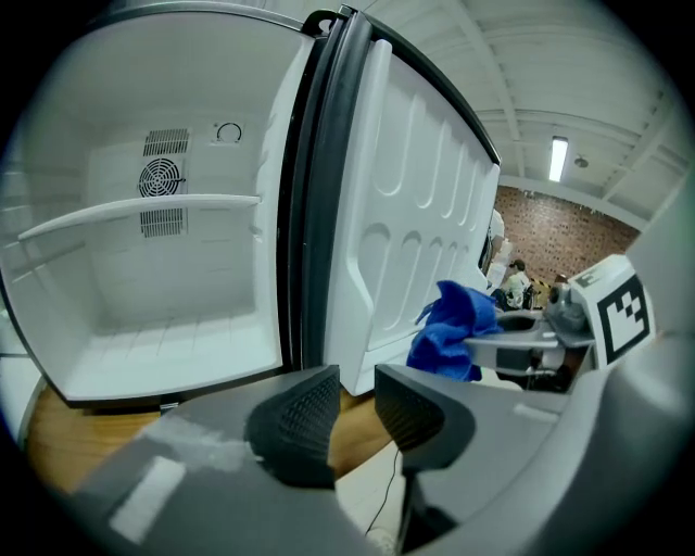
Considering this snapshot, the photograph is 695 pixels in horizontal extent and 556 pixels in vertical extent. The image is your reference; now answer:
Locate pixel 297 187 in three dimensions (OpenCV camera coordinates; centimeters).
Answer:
(-4.2, -7.1, 10.8)

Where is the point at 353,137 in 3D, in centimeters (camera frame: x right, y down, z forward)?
(0.0, -11.5, 10.4)

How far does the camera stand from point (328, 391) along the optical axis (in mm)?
96

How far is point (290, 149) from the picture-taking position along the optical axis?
0.120 m

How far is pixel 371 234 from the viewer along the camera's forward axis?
0.536 ft

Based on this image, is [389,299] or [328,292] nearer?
[328,292]

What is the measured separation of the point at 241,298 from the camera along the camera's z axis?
0.324m

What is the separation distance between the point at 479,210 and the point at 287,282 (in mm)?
381

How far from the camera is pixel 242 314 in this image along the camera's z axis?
11.23 inches

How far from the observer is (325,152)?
9.9 cm

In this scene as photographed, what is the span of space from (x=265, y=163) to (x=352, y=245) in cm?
12.7

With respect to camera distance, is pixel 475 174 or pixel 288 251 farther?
pixel 475 174

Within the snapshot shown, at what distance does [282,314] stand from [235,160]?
0.303 meters

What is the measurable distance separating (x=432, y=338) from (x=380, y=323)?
0.113m

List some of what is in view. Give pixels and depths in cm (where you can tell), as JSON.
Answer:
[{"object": "open fridge", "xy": [164, 283]}, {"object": "blue cloth", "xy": [452, 320], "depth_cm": 14.6}]

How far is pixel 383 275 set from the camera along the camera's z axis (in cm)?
19.6

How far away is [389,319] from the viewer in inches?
9.56

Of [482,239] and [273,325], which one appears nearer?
[273,325]
